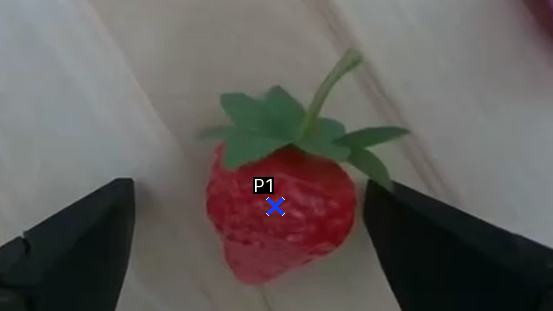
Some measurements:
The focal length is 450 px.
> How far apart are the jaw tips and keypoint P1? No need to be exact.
The gap is 2 centimetres.
